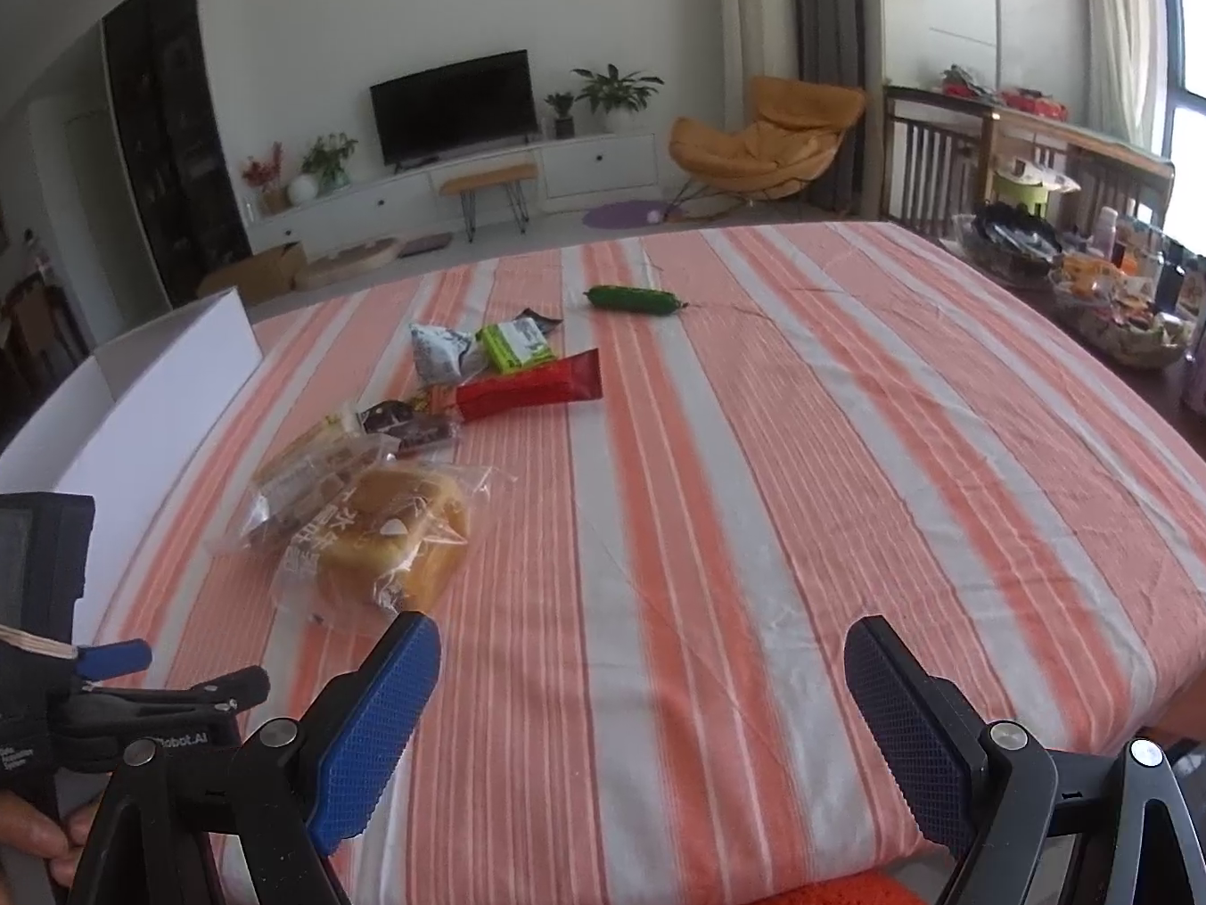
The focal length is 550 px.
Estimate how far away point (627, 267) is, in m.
0.606
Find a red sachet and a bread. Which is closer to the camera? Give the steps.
Red sachet: at (561, 382), depth ~ 37.7 cm
Bread: at (393, 543), depth ~ 24.0 cm
Depths: 24.0 < 37.7
Answer: bread
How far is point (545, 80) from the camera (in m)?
2.337
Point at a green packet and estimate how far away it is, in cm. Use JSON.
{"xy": [517, 345], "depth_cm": 43.9}
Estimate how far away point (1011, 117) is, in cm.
125.8
